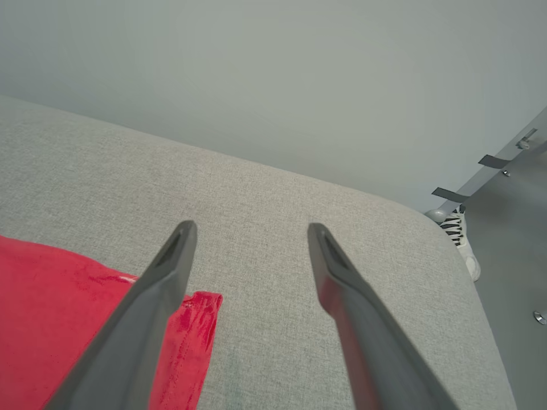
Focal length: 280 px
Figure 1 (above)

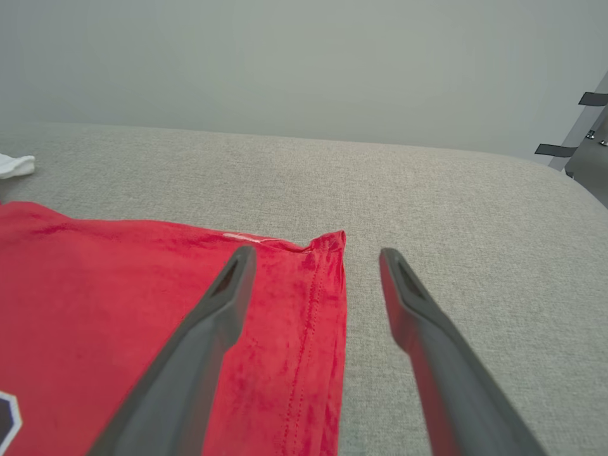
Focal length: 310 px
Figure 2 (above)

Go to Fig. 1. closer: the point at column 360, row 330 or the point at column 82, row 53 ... point at column 360, row 330
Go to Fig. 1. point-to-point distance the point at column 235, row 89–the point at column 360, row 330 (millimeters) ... 495
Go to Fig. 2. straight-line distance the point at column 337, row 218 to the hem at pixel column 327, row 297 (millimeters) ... 86
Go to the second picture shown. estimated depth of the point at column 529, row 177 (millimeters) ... 338
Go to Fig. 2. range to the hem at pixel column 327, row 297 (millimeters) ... 188
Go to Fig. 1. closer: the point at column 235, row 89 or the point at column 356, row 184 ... point at column 235, row 89
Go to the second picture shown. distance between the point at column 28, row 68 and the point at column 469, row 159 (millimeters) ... 779
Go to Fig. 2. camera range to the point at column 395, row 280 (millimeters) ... 89
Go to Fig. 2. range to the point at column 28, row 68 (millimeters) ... 565
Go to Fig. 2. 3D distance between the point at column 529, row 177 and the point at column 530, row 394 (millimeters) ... 259
